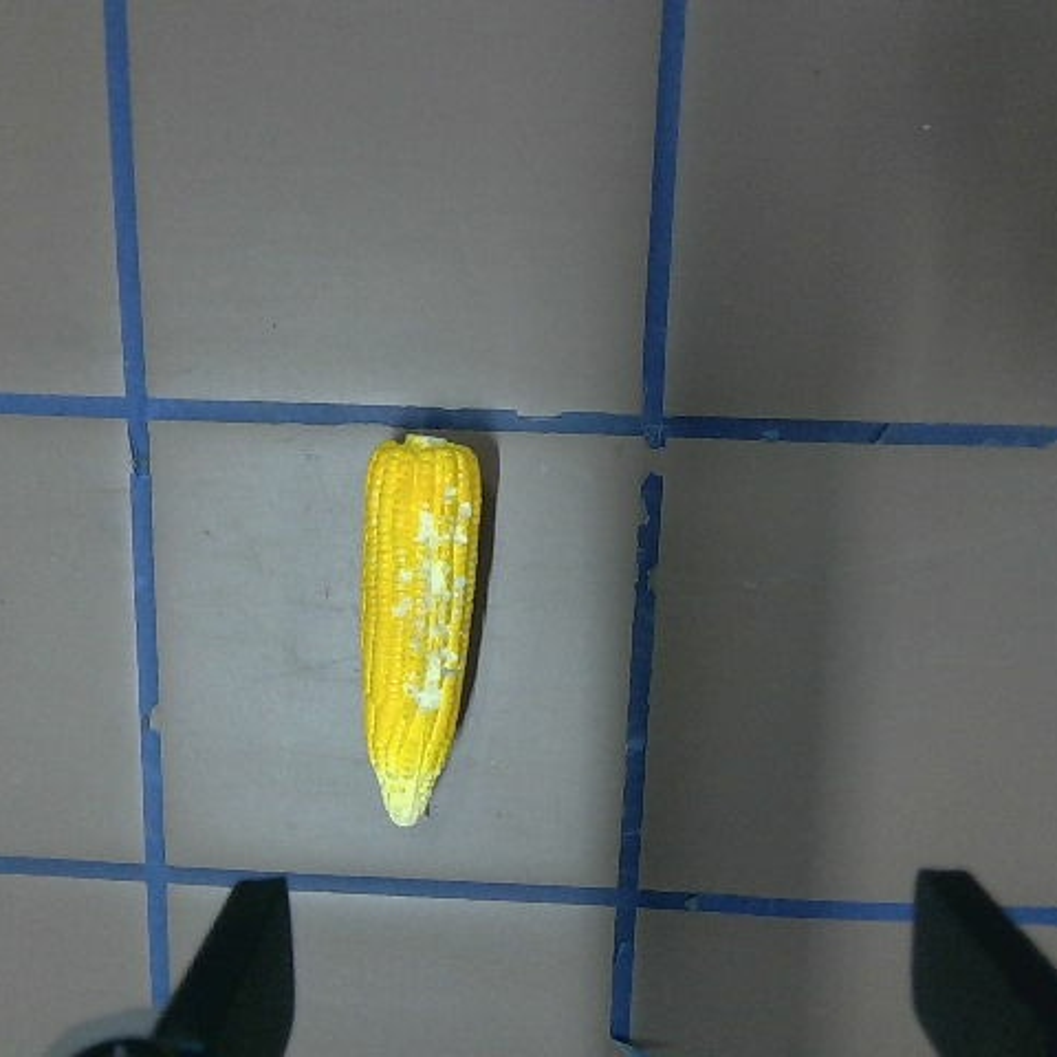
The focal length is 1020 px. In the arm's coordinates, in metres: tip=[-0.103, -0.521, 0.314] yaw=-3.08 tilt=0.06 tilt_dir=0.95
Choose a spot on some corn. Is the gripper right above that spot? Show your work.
Corn: at (423, 483)
Spot straight below the gripper: (571, 545)
Offset right in the image ≈ -0.062 m
Offset up in the image ≈ 0.036 m
Image right, in the arm's axes = (cos(yaw), sin(yaw)) = (cos(-3.08), sin(-3.08)) = (-0.998, -0.062)
Image up, in the arm's axes = (-sin(yaw), cos(yaw)) = (0.062, -0.998)
Move = offset right * image right + offset up * image up = -0.062 * (-0.998, -0.062) + 0.036 * (0.062, -0.998) = (0.064, -0.032) m
Target = tip + move = (-0.103, -0.521) + (0.064, -0.032) = (-0.039, -0.553) m
Length of the move = sqrt(0.064^2 + (-0.032)^2) = 0.072 m
Lined up (within 0.02 m)? 0.072 >= 0.02, so no
